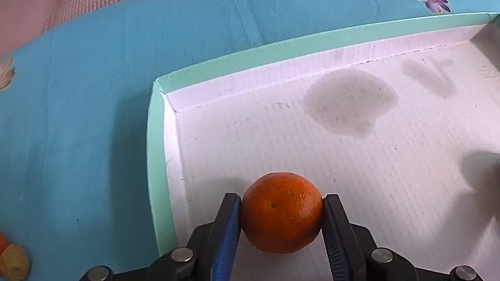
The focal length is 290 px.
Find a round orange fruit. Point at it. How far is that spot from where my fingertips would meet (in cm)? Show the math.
Where the fingertips would meet: pixel (277, 201), depth ≈ 13.1 cm
Round orange fruit: pixel (283, 213), depth ≈ 10.5 cm
Forward = object depth - fingertip depth = 10.5 - 13.1 = -2.6 cm
Right of the fingertips ≈ 0.2 cm
Down from the fingertips ≈ -0.2 cm
Distance = √(forward² + right² + down²) = √((-2.6)² + 0.2² + (-0.2)²) = 2.6 cm
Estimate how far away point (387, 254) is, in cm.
7.4
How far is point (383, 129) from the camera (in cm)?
16.1
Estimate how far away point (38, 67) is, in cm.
20.7
